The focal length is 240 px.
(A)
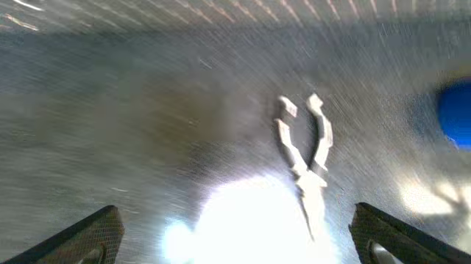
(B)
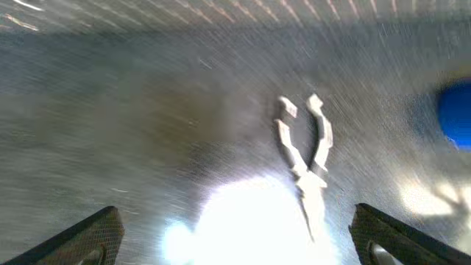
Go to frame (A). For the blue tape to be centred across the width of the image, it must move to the left.
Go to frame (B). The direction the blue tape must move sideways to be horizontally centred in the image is left.
